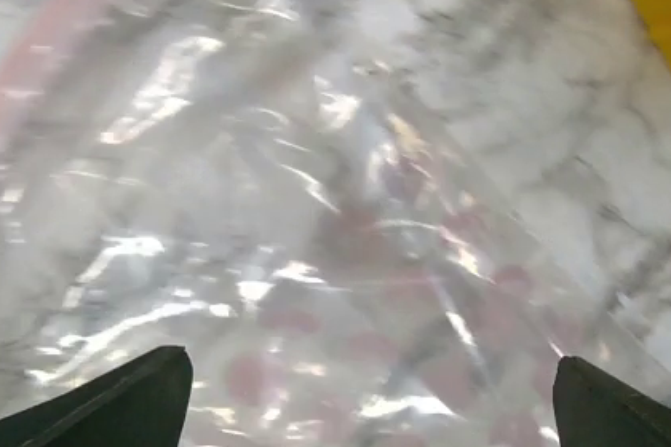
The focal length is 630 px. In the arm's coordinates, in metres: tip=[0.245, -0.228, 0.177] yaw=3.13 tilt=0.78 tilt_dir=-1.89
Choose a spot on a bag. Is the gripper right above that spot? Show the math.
Bag: at (325, 304)
Going straight down, the gripper lands at: (283, 287)
Error right in the image ≈ 0.020 m
Error up in the image ≈ -0.009 m
Image right, in the arm's axes = (cos(yaw), sin(yaw)) = (cos(3.13), sin(3.13)) = (-1.000, 0.012)
Image up, in the arm's axes = (-sin(yaw), cos(yaw)) = (-0.012, -1.000)
Move = error right × image right + error up × image up = 0.020 × (-1.000, 0.012) + (-0.009) × (-0.012, -1.000) = (-0.020, 0.009) m
Target = tip + move = (0.245, -0.228) + (-0.020, 0.009) = (0.225, -0.219) m
Length of the move = √((-0.020)² + 0.009²) = 0.022 m
Lined up (within 0.02 m)? 0.022 ≥ 0.02, so no
